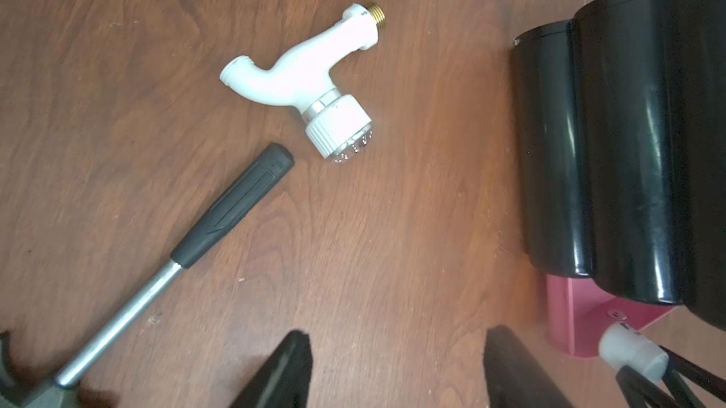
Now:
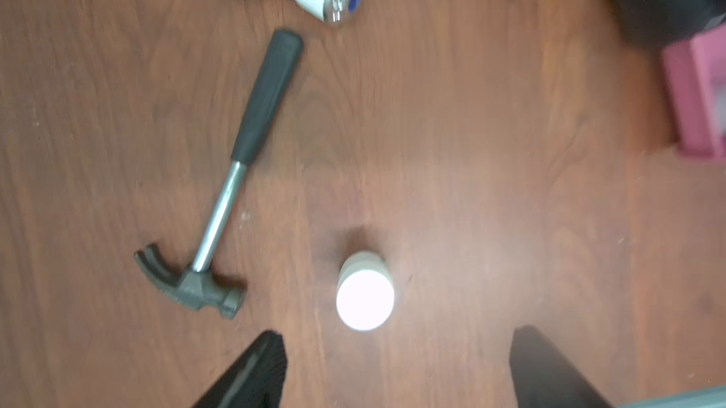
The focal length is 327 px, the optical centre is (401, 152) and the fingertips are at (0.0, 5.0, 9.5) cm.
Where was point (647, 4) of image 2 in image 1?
[547, 241]
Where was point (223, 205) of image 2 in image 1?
[135, 309]
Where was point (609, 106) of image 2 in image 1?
[503, 291]
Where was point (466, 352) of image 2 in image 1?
out of view
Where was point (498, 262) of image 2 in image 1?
out of view
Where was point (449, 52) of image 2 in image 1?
[408, 212]
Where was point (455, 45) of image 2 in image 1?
[414, 208]
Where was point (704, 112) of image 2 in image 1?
[563, 322]
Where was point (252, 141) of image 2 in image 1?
[205, 245]
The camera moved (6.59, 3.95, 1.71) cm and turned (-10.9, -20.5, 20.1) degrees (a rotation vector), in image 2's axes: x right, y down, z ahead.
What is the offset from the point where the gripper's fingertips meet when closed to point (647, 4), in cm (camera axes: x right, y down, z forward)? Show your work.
In image 1: (547, 241)
Lens distortion: small, but non-square pixels can throw off triangulation
Depth ≈ 19.0 cm
Right of the camera ≈ 14.4 cm
Down from the camera ≈ -8.2 cm
From the fingertips = (right, down, depth) − fingertips = (14.4, -8.2, 19.0) − (0.0, 5.0, 9.5) = (14.4, -13.2, 9.5) cm
Between the fingers? no
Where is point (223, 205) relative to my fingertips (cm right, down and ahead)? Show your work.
In image 1: (135, 309)
Lens distortion: small
With the camera's turn undone = (135, 309) rotated by (10.9, 20.5, -20.1) degrees = (343, 266)
Shift in x = 343 − 223 = 120 px
Pixels from centre = 343 − 401 = -58 px
Depth = (focal length × move right − pixels from centre × move ahead) / shift = (327 × 6.59 − (-58) × 1.71) / 120 = (2154.93 − (-99.18)) / 120 = 2254.11 / 120 = 18.8 cm
Right of the camera ≈ -10.3 cm
Down from the camera ≈ 2.8 cm
From the fingertips = (right, down, depth) − fingertips = (-10.3, 2.8, 18.8) − (0.0, 5.0, 9.5) = (-10.3, -2.2, 9.3) cm
Between the fingers? no
